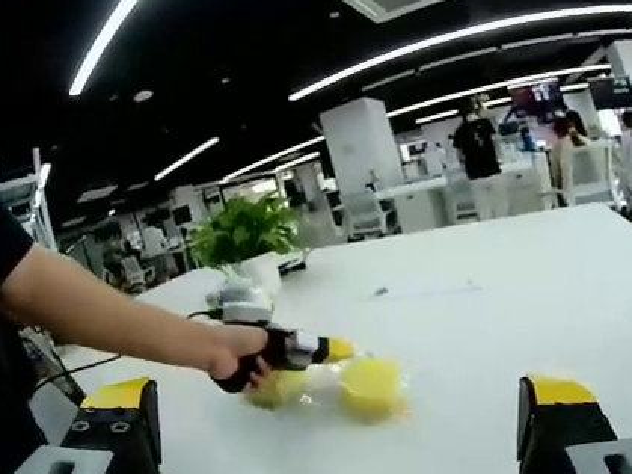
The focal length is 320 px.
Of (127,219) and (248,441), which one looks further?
(127,219)

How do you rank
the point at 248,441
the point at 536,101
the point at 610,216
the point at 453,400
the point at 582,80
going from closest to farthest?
the point at 453,400 → the point at 248,441 → the point at 610,216 → the point at 536,101 → the point at 582,80

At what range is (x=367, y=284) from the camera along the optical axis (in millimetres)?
823

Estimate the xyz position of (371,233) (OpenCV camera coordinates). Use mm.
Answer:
(648, -45, 3679)

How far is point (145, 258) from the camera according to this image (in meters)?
5.09

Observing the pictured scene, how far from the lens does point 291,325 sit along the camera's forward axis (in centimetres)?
70.2

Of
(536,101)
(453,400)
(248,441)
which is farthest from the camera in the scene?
(536,101)

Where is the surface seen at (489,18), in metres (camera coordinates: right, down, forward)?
(2.107, -2.766, 2.863)

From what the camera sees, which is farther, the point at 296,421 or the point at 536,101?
the point at 536,101

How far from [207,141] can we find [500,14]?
495.2 cm

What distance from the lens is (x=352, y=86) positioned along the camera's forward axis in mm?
5238

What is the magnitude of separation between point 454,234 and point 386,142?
17.095 feet

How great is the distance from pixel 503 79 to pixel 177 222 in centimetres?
676.8

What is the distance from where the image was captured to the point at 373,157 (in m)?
5.72

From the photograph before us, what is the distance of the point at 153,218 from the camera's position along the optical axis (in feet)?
17.78

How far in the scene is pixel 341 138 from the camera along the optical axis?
19.355ft

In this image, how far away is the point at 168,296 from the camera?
4.715 ft

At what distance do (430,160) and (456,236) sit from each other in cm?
501.5

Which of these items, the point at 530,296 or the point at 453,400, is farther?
the point at 530,296

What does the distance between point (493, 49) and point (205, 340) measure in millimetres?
5787

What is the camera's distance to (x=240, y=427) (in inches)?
14.91

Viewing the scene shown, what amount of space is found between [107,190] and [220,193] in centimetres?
228.0

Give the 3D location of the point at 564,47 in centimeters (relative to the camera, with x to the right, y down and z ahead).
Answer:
(458.1, -363.9, 380.6)
